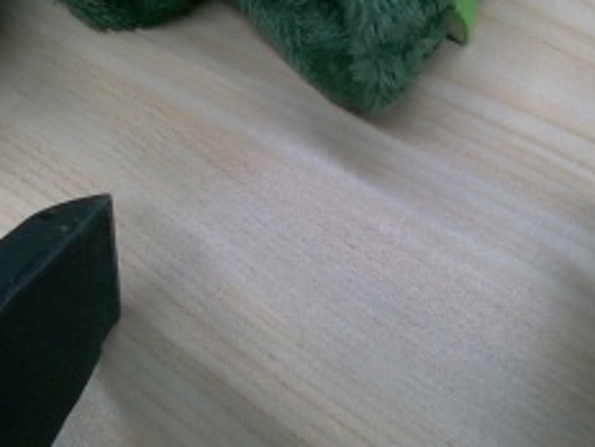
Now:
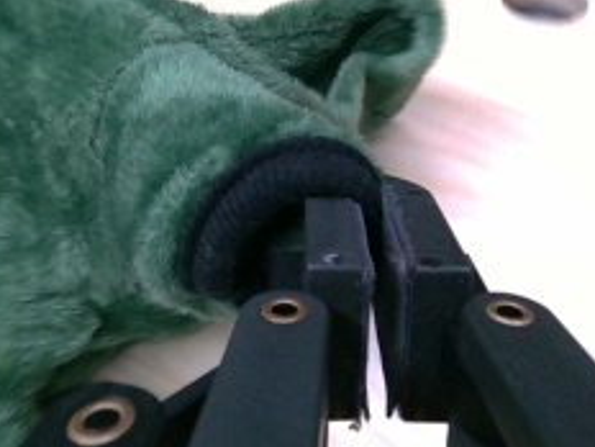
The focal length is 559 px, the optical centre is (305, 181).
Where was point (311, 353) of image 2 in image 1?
on the gripper
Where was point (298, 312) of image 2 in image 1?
on the gripper
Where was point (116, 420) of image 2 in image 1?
on the gripper
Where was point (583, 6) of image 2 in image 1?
out of view
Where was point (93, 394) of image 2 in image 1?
on the gripper
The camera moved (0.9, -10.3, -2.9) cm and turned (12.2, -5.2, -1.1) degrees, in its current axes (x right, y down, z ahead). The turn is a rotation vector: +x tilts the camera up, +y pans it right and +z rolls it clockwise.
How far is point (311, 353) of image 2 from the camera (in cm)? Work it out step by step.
Match in image 1: it moves with the camera, so can't triangulate
Depth by eye ≈ 6.4 cm
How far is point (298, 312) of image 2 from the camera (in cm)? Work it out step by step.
Match in image 1: it moves with the camera, so can't triangulate
Depth by eye ≈ 7.2 cm
